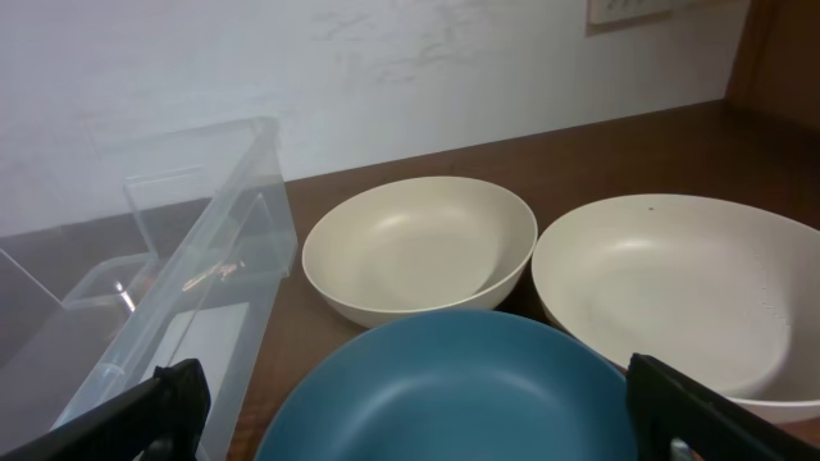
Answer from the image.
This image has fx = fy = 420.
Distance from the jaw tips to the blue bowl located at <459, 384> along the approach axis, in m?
0.135
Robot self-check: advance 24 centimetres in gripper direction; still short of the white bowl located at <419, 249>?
Yep
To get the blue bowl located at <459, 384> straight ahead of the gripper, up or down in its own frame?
down
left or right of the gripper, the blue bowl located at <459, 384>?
right
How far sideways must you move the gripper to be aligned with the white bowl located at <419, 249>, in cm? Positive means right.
+1.1
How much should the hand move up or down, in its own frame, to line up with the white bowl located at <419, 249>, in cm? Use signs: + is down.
+12.3
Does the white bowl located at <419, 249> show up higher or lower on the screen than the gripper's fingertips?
Higher
